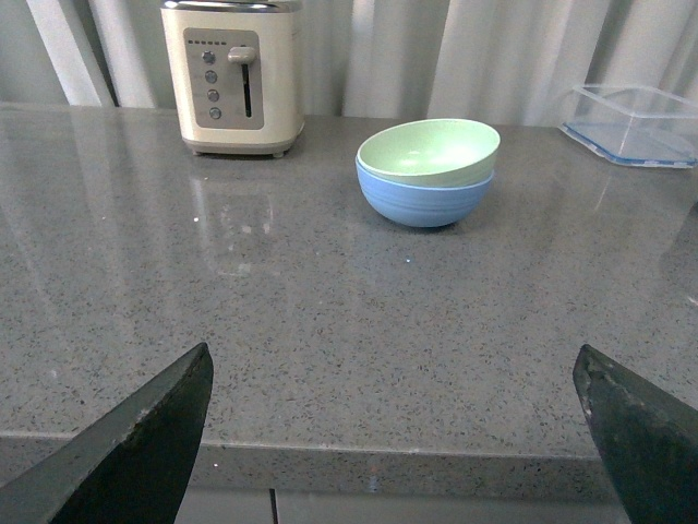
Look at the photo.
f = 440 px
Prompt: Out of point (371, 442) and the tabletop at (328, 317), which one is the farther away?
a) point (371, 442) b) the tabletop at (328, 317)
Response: b

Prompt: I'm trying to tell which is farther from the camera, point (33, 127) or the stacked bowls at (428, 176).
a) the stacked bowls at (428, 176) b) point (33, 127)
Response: b

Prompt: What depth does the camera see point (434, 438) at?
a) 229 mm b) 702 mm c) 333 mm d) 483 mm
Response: a

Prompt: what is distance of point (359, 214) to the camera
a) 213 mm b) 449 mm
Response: b

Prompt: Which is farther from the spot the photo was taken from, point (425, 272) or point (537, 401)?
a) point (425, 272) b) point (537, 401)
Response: a

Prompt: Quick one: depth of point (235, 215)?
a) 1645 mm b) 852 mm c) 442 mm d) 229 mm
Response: c

